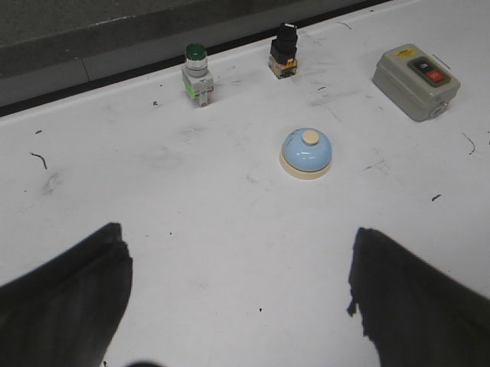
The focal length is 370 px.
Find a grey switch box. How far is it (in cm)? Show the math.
Location: (409, 76)
Edges: (382, 55), (445, 108)
Apparent span = √((445 − 382)² + (108 − 55)²) = 82 px
Physical span ≈ 10.9 cm
Distance = focal length × physical span ÷ apparent span = 370 × 10.9 ÷ 82 = 49.2 cm
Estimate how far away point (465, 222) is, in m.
0.423
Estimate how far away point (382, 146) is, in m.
0.481
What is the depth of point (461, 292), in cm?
7.5
